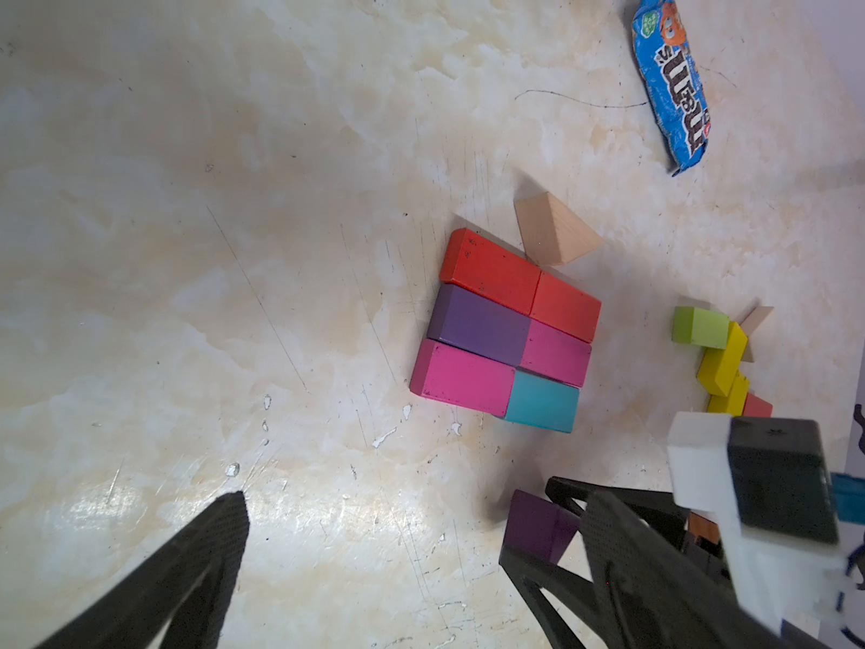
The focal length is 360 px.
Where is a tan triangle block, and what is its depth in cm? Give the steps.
Position in the image: (559, 237)
Opposite edges: (549, 192), (568, 262)
Apparent size = sqrt((568 - 549)^2 + (262 - 192)^2) = 73 px
Actual size: about 4.0 cm
Depth = focal length * actual size / apparent size = 360 * 4.0 / 73 = 19.7 cm
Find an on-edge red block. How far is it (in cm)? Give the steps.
Position in the image: (484, 269)
Opposite edges: (481, 295), (501, 247)
Apparent size = sqrt((501 - 481)^2 + (295 - 247)^2) = 52 px
Actual size: about 2.9 cm
Depth = focal length * actual size / apparent size = 360 * 2.9 / 52 = 20.1 cm
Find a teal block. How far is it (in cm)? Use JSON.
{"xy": [545, 402], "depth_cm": 23.2}
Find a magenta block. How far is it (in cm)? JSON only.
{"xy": [455, 377], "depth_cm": 19.9}
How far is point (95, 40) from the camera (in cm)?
13.7
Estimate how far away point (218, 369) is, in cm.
16.1
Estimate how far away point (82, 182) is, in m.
0.137
